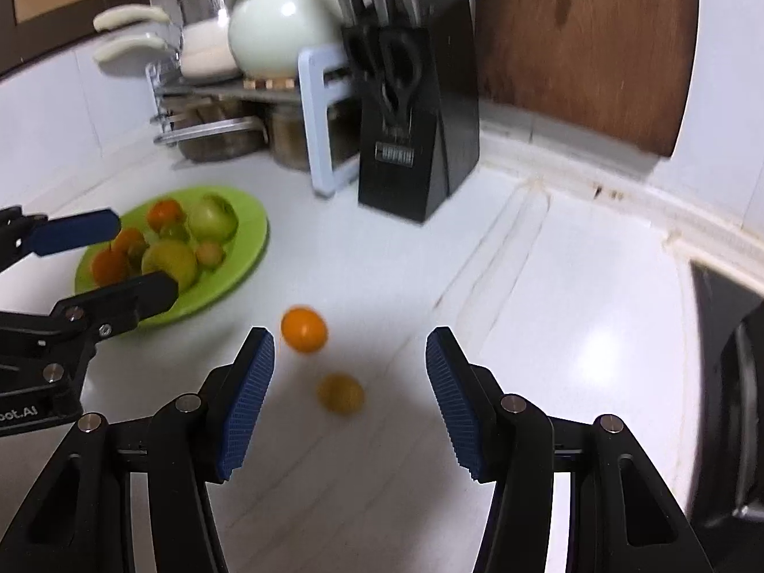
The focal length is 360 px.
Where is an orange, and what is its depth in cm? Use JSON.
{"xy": [304, 330], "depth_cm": 23.1}
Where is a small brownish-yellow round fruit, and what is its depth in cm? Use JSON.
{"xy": [339, 392], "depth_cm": 19.7}
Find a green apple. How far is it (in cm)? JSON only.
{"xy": [173, 257], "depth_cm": 26.7}
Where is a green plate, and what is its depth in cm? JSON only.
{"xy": [244, 249], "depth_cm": 31.6}
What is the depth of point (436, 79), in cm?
26.7
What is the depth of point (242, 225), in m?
0.352
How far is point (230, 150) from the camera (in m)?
0.507
